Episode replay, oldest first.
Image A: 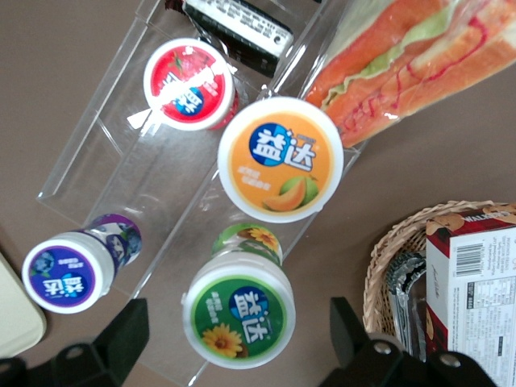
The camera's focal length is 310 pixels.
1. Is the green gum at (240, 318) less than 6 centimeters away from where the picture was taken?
no
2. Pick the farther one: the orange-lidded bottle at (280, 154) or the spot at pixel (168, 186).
the spot at pixel (168, 186)
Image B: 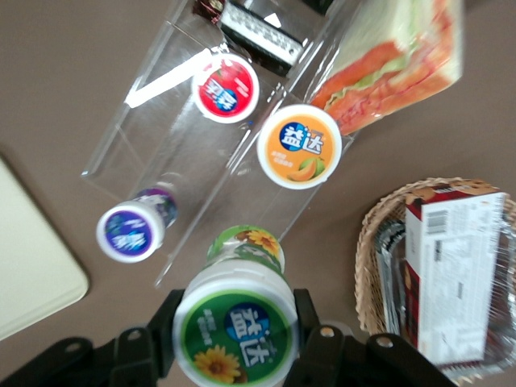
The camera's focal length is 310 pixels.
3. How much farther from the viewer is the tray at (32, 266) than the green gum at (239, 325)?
34.6 centimeters
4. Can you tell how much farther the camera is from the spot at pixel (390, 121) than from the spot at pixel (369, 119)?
18.5 centimeters
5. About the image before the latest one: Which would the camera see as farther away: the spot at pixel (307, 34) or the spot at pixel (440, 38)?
the spot at pixel (307, 34)
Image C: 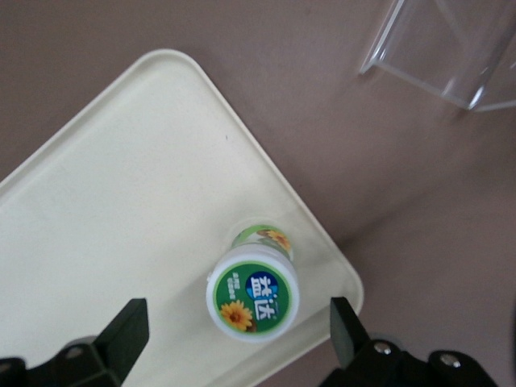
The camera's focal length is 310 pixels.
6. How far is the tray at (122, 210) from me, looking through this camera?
26.6 centimeters
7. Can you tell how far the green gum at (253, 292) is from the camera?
17.1 centimeters
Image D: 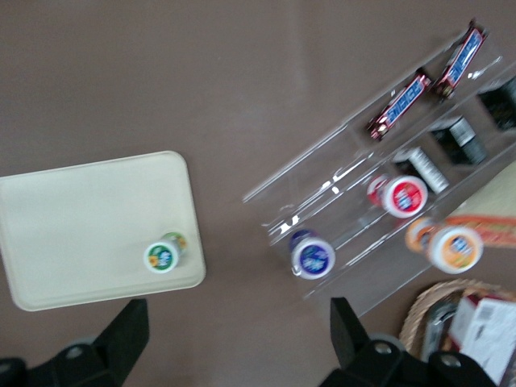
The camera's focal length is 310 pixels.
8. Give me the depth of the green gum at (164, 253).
51.8 centimeters
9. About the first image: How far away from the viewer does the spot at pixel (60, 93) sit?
35.4 centimeters
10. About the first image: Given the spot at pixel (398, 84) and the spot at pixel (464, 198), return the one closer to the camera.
the spot at pixel (398, 84)
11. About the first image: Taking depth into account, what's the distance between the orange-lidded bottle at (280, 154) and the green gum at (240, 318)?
7.9 centimeters
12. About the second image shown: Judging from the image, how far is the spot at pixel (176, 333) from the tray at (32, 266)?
47.1 centimeters
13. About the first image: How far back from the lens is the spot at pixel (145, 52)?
34.4 centimeters
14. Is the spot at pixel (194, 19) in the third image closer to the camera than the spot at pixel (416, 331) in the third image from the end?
yes
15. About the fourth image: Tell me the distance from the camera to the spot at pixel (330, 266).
43.6 centimeters
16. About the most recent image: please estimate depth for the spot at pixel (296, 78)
57.0 centimeters
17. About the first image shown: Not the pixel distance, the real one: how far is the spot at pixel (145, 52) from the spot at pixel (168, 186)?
15.3 centimeters
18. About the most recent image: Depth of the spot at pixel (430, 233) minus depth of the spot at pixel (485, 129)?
-16.9 centimeters
